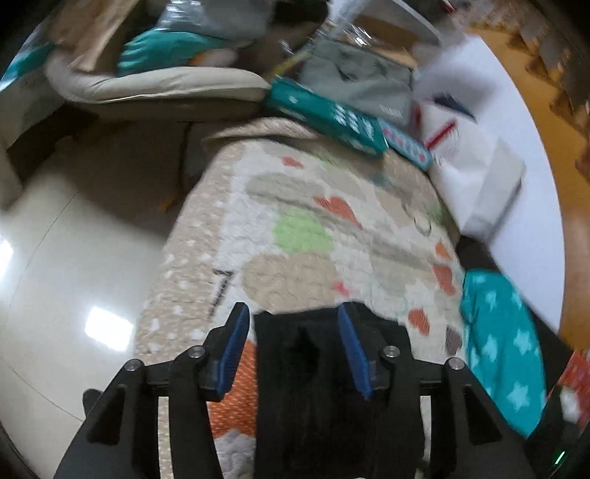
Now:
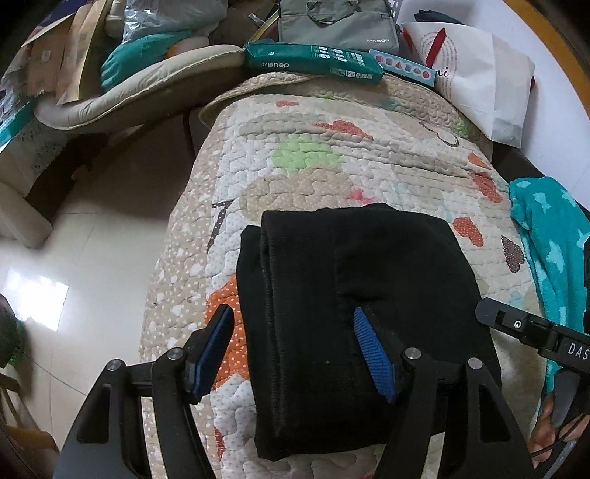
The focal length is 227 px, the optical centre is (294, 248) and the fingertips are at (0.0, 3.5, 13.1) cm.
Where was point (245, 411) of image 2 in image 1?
[240, 455]
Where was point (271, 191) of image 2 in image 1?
[270, 271]
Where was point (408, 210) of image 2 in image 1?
[375, 305]
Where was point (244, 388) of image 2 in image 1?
[240, 439]
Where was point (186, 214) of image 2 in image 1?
[184, 267]
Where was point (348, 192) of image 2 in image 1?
[332, 281]
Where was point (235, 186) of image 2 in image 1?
[238, 256]
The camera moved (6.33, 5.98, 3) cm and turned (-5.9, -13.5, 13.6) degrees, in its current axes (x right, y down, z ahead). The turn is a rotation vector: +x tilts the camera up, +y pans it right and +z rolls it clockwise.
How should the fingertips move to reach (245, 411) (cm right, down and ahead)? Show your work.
Match in image 1: (240, 455)
Lens distortion: too large to triangulate
Depth ≈ 12.7 cm
Right of the camera ≈ -3.4 cm
Down from the camera ≈ 11.5 cm
From the fingertips = (right, down, depth) - fingertips = (-3.4, 11.5, 12.7) - (0.0, 3.5, 13.1) = (-3.4, 8.0, -0.4) cm
Is that point where the fingertips would close? no
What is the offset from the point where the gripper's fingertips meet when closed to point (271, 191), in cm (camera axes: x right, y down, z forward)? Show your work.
Match in image 1: (270, 271)
Lens distortion: small
Without the rotation = (270, 271) rotated by (5.9, 13.5, -13.6) degrees = (327, 246)
Parallax in x = 327 - 271 = 56 px
Pixels from centre = 327 - 294 = 33 px
Depth = (focal length · move right - pixels from centre · move ahead) / parallax = (227 · 6.33 - 33 · 3) / 56 = (1436.91 - 99) / 56 = 1337.91 / 56 = 23.9 cm
Right of the camera ≈ -2.5 cm
Down from the camera ≈ -6.2 cm
From the fingertips = (right, down, depth) - fingertips = (-2.5, -6.2, 23.9) - (0.0, 3.5, 13.1) = (-2.5, -9.7, 10.8) cm
Is that point where the fingertips would close? no
